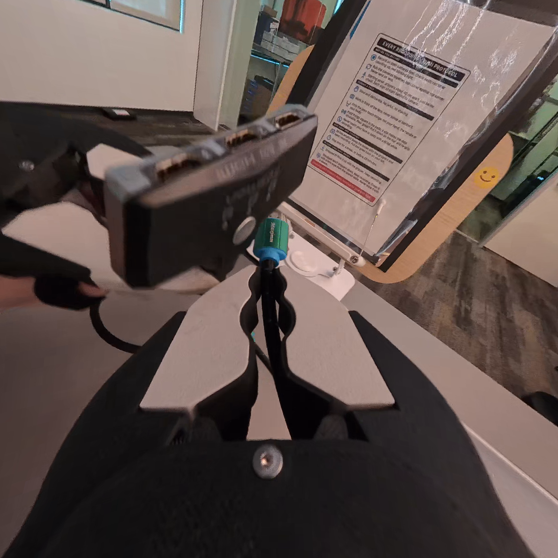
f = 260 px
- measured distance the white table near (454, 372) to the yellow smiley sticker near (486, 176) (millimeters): 355
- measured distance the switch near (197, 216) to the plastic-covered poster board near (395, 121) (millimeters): 381
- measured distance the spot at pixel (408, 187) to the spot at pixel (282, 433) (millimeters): 365
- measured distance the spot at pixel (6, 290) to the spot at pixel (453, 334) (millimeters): 2199
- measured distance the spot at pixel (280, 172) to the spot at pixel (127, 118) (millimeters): 3258
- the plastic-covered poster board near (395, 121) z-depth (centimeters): 35.2
